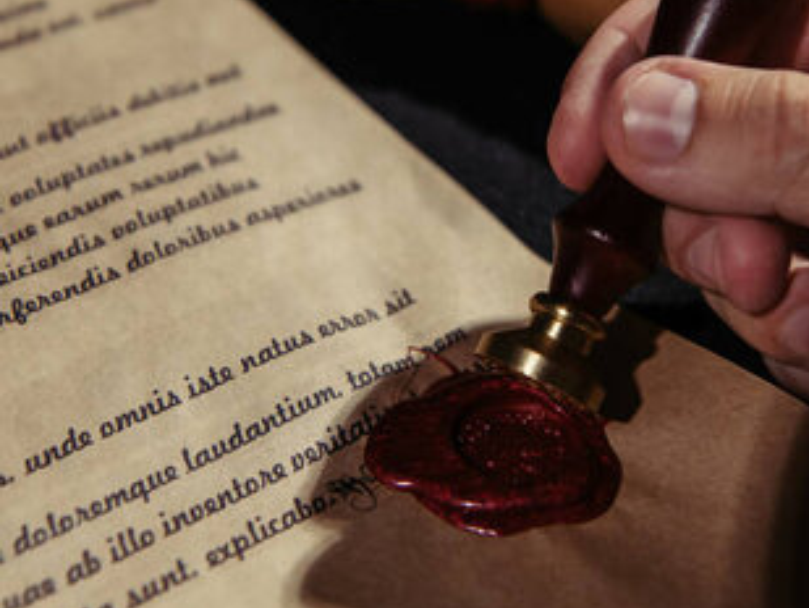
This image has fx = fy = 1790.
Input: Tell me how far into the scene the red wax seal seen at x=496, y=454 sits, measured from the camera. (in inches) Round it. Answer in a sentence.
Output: The camera's distance to the red wax seal seen at x=496, y=454 comes out to 10 inches.
